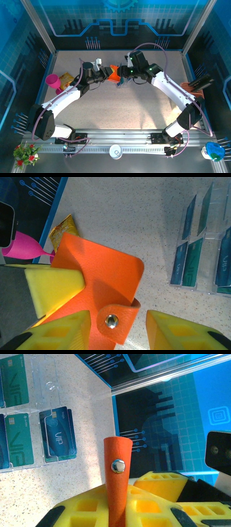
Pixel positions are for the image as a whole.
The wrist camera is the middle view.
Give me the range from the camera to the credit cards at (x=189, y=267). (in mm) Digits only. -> 261
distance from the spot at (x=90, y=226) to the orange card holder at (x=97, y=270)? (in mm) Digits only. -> 407
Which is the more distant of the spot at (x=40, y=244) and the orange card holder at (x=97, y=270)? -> spot at (x=40, y=244)
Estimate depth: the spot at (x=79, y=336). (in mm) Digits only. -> 70
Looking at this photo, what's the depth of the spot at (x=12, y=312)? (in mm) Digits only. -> 91
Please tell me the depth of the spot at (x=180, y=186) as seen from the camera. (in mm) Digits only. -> 348
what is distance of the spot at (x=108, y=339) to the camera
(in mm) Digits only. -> 107
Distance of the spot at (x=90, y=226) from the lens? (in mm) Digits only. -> 485
